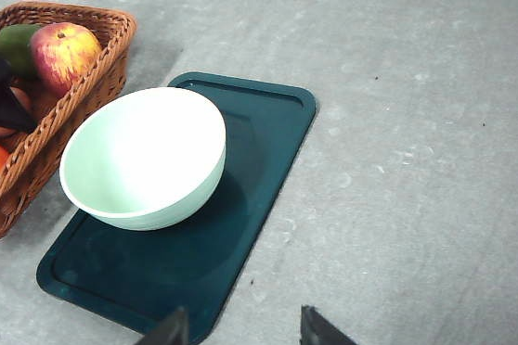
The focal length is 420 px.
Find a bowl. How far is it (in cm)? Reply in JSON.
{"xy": [142, 162], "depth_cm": 37.0}
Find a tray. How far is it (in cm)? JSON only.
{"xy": [132, 277], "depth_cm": 33.5}
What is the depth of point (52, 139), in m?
0.39
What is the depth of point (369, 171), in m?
0.35
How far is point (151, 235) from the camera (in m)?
0.36
